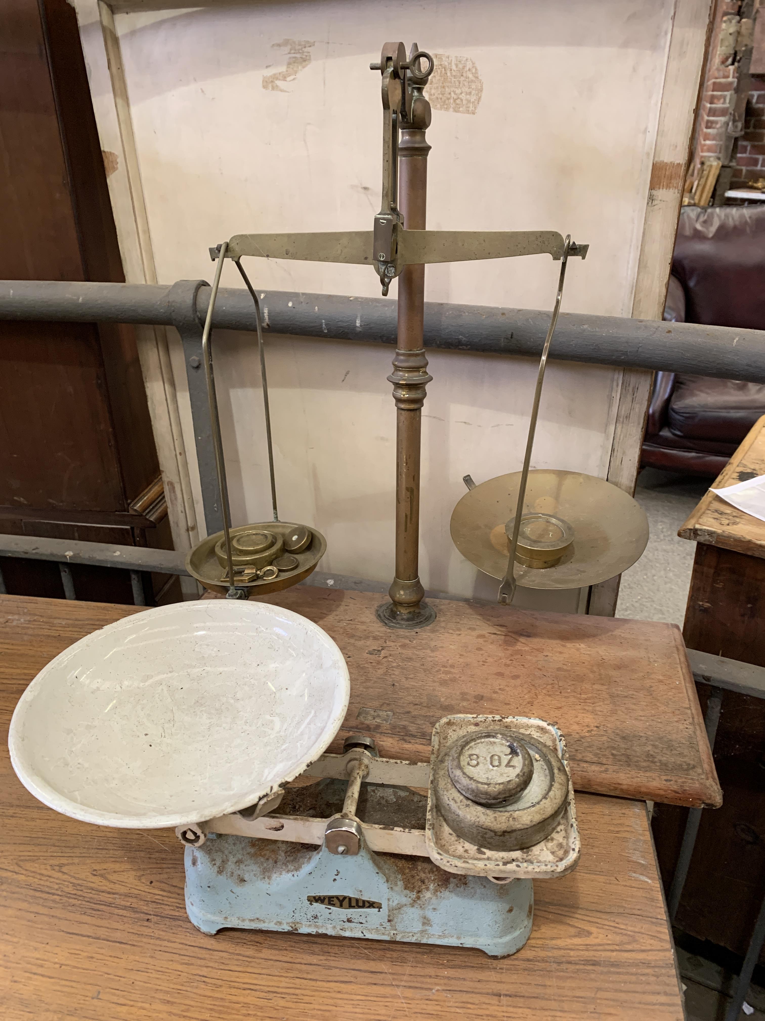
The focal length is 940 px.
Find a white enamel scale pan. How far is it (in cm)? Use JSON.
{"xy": [179, 713], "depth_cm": 74.4}
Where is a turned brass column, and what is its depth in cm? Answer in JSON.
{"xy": [410, 389], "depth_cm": 83.1}
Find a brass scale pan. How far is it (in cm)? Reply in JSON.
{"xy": [557, 498], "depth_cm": 100.7}
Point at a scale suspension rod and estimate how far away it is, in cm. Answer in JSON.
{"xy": [509, 574], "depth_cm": 83.8}
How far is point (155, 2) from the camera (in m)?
1.004
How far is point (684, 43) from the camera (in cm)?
90.1
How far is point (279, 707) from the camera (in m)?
0.734
